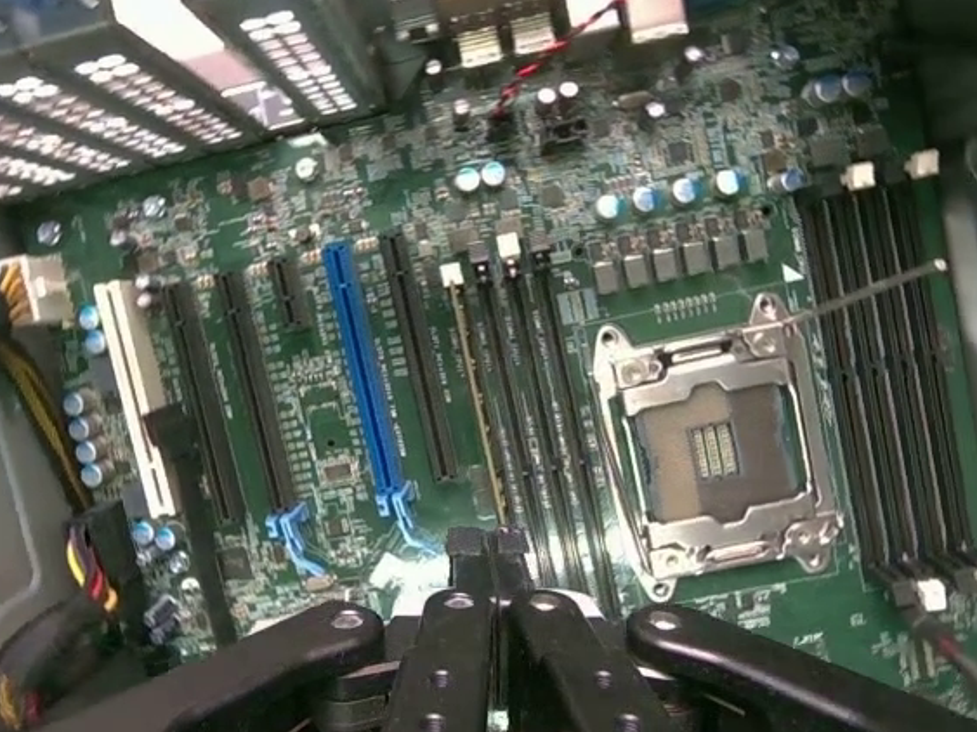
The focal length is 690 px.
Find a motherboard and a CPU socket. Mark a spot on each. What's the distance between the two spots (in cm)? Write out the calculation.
Motherboard: at (360, 339), depth: about 24.0 cm
CPU socket: at (714, 434), depth: about 24.3 cm
Offset across the image: about 13.0 cm
Depth offset = 24.3 - 24.0 = 0.3 cm
Total distance = sqrt(offset across the image^2 + depth offset^2) = sqrt(13.0^2 + 0.3^2) = 13.0 cm
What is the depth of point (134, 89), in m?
0.174
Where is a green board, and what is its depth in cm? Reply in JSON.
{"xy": [243, 209], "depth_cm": 25.0}
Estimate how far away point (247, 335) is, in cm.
24.6
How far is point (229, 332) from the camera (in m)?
0.243
